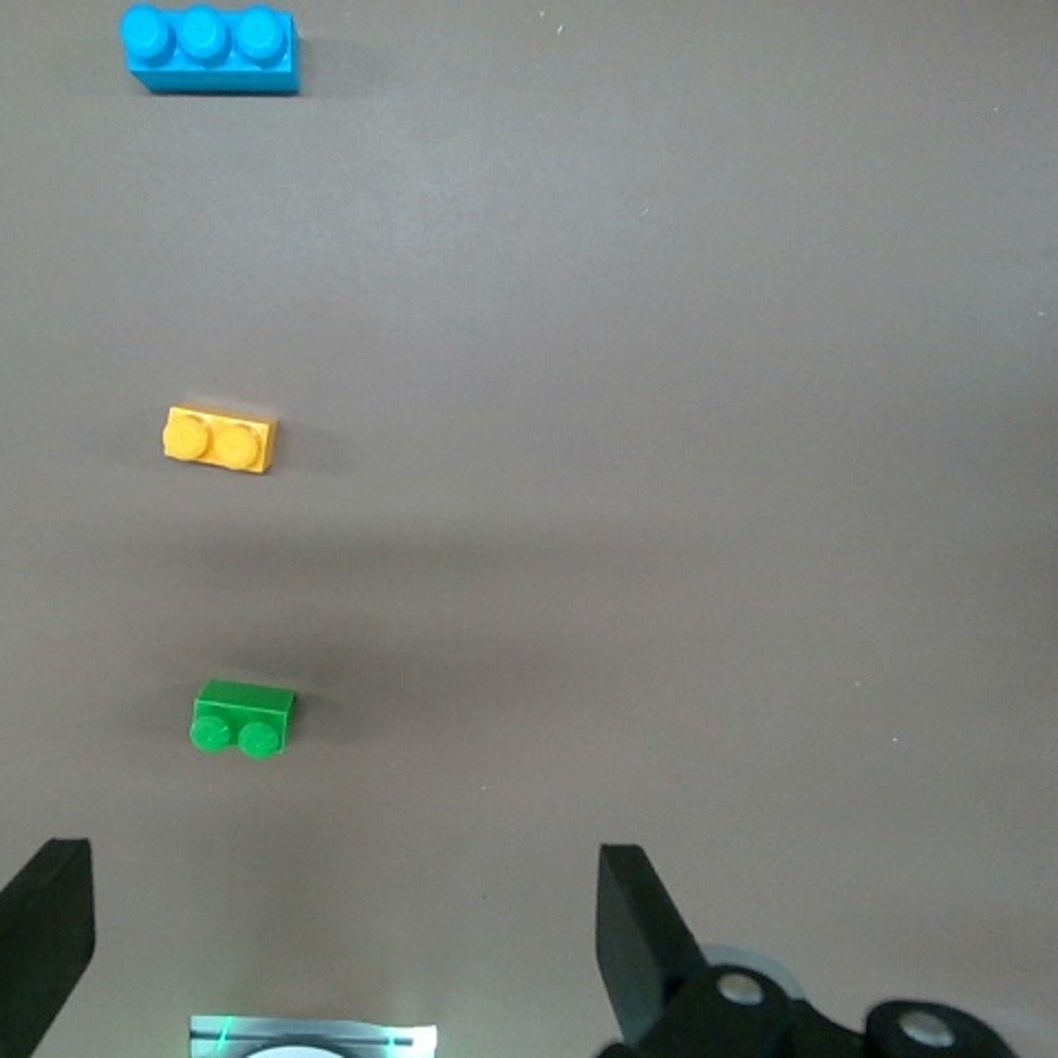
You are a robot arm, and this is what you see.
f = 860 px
**Question:** Using the usual image convention with the origin at the top-left corner, which has a greater row index: the yellow block at pixel x=203, y=435 or the blue three-stud brick at pixel x=203, y=49? Return JSON.
**Answer:** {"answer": "the yellow block"}

**Question:** Which side of the image centre is crowded by the blue three-stud brick at pixel x=203, y=49, left or right? Return JSON.
**Answer:** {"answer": "left"}

**Question:** With columns numbered from the left edge, is the column shift that would bring the green two-stud brick at pixel x=236, y=715 to the centre positive or negative? Return JSON.
**Answer:** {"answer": "positive"}

**Question:** To reach the blue three-stud brick at pixel x=203, y=49 from the image centre, should the gripper move towards or away from the image's right edge? Return JSON.
**Answer:** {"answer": "away from"}

